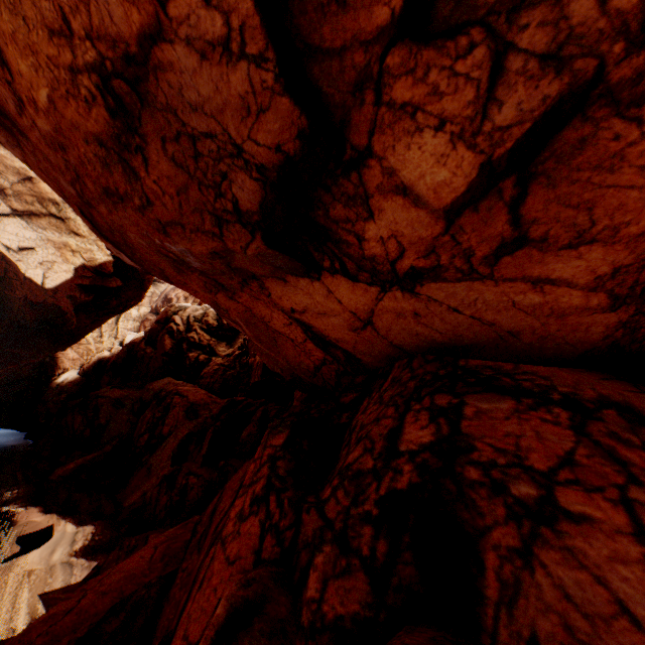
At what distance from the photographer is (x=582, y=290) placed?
479 cm

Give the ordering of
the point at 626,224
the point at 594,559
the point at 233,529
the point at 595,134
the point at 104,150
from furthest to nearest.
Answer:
1. the point at 104,150
2. the point at 233,529
3. the point at 626,224
4. the point at 595,134
5. the point at 594,559

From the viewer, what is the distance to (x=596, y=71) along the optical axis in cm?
343

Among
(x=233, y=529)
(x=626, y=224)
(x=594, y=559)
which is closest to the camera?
(x=594, y=559)

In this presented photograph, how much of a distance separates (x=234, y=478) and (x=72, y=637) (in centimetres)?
533

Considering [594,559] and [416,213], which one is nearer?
[594,559]

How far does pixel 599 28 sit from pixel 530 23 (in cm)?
64

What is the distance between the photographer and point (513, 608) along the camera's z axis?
9.27 ft

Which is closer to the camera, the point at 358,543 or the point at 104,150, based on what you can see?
the point at 358,543

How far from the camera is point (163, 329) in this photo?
127 ft

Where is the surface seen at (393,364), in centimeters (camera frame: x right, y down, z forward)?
(148, 87, 672)

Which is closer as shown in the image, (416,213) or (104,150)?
(416,213)

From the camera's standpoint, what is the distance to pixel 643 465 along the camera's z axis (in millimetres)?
3174

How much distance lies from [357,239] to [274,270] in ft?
8.49

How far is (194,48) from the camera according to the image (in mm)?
4676

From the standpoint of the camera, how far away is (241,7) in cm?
405

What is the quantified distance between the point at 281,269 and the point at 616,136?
19.7 ft

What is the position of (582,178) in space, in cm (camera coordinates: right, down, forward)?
(326, -180, 405)

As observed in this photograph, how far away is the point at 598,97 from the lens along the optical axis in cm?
355

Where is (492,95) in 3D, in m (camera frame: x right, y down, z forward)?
(1.99, -2.67, 3.78)

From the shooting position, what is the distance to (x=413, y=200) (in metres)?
5.00

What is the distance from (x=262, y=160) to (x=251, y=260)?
265 cm

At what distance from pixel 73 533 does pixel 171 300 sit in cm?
3436
